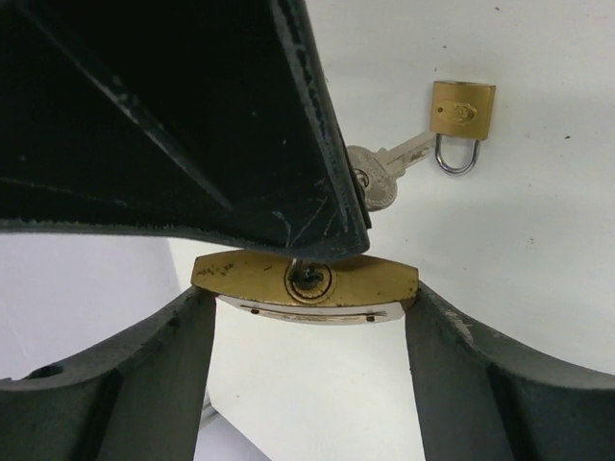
1. More than 3 in between the camera and the large padlock at (364, 279)?
Yep.
2. More than 10 in between the camera and point (176, 303)?
Nope.
3. More than 8.1 in between the camera and point (479, 344)?
Nope.
4. More than 6 in between the camera and point (168, 168)?
Nope.
